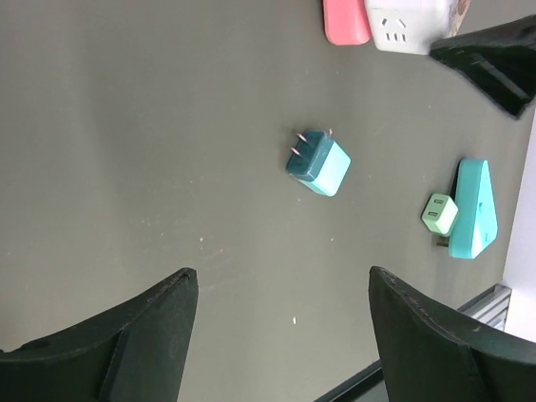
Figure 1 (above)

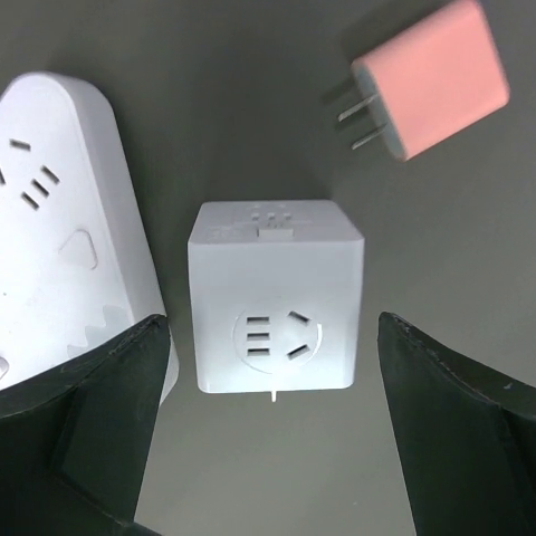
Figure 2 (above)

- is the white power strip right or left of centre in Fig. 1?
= right
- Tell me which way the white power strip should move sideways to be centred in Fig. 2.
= right
